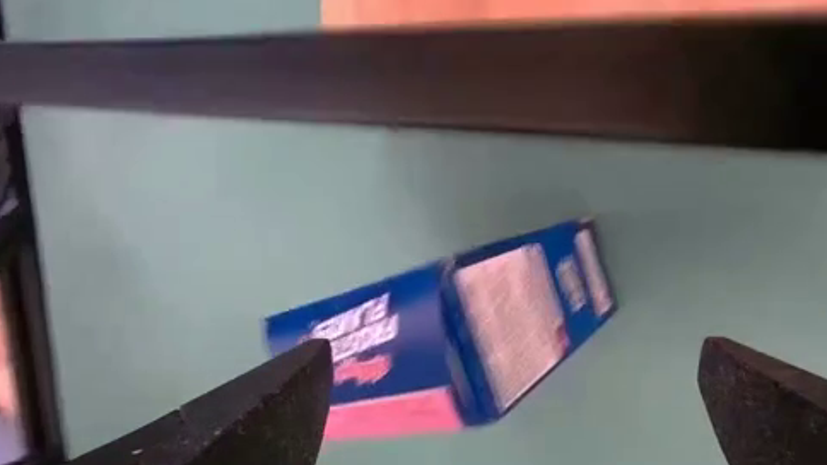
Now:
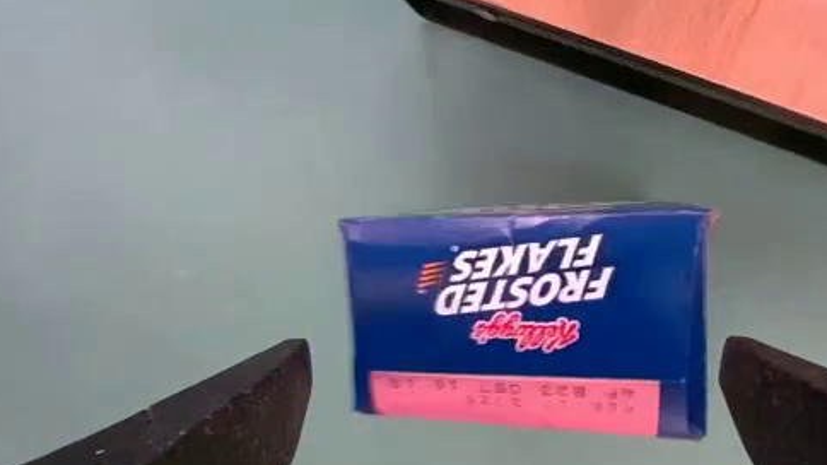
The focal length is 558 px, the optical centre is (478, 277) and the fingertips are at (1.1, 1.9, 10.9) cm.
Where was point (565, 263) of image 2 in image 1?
[370, 318]
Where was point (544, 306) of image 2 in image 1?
[366, 350]
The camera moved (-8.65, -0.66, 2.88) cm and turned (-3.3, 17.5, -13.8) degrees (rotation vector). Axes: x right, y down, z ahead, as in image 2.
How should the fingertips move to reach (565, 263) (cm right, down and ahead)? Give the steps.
Same point in image 1: (370, 318)
Lens distortion: small
Corrected for the turn = (370, 318) rotated by (3.3, -17.5, 13.8) degrees = (174, 237)
Disparity in x = 174 - 565 = -391 px
Pixels from centre = 174 - 478 = -304 px
Depth = (focal length · move right - pixels from centre · move ahead) / disparity = (558 · (-8.65) - (-304) · 2.88) / (-391) = (-4826.7 - (-875.52)) / (-391) = -3951.18 / (-391) = 10.1 cm
Right of the camera = (x - centre x) · depth / focal length = (565 - 478) · 10.1 / 558 = 1.6 cm
Down from the camera = (y - centre y) · depth / focal length = (263 - 277) · 10.1 / 558 = -0.3 cm
From the fingertips = (right, down, depth) - fingertips = (1.6, -0.3, 10.1) - (1.1, 1.9, 10.9) = (0.5, -2.2, -0.8) cm
Would the fingertips close on that exact spot? no
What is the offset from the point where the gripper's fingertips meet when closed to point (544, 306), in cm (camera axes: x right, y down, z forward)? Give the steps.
Same point in image 1: (366, 350)
Lens distortion: small
Corrected for the turn = (366, 350) rotated by (3.3, -17.5, 13.8) degrees = (161, 270)
Disparity in x = 161 - 544 = -383 px
Pixels from centre = 161 - 478 = -317 px
Depth = (focal length · move right - pixels from centre · move ahead) / disparity = (558 · (-8.65) - (-317) · 2.88) / (-383) = (-4826.7 - (-912.96)) / (-383) = -3913.74 / (-383) = 10.2 cm
Right of the camera = (x - centre x) · depth / focal length = (544 - 478) · 10.2 / 558 = 1.2 cm
Down from the camera = (y - centre y) · depth / focal length = (306 - 277) · 10.2 / 558 = 0.5 cm
From the fingertips = (right, down, depth) - fingertips = (1.2, 0.5, 10.2) - (1.1, 1.9, 10.9) = (0.1, -1.4, -0.7) cm
Would the fingertips close on that exact spot? maybe
